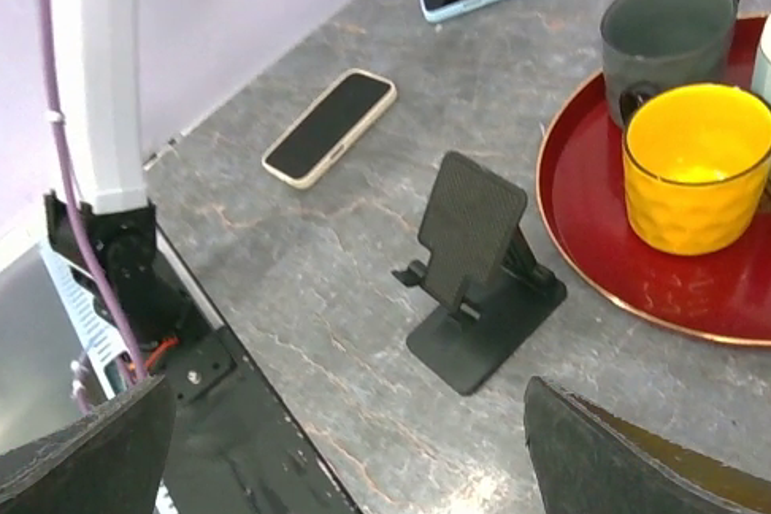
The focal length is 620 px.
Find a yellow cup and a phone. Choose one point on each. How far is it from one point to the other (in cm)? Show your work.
Yellow cup: at (698, 140), depth ≈ 43.7 cm
Phone: at (338, 116), depth ≈ 64.5 cm
Offset across the image ≈ 27.3 cm
Depth offset = 64.5 − 43.7 = 20.8 cm
Straight-line distance = √(offset across the image² + depth offset²) = √(27.3² + 20.8²) = 34.3 cm
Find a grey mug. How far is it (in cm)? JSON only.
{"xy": [667, 29], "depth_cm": 48.6}
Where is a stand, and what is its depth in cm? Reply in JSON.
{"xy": [479, 275], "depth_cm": 38.7}
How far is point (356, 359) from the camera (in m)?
0.502
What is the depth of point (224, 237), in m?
0.631
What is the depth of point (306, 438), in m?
0.484
